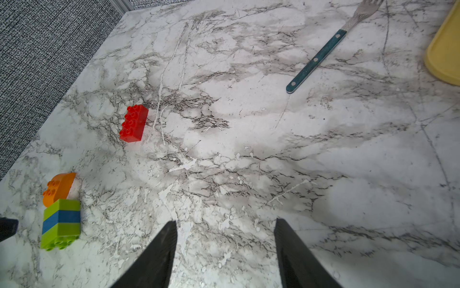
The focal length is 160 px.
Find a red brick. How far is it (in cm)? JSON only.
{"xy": [133, 123], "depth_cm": 29.2}
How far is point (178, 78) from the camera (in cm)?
33.5
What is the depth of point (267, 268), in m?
0.165
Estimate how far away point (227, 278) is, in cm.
17.3
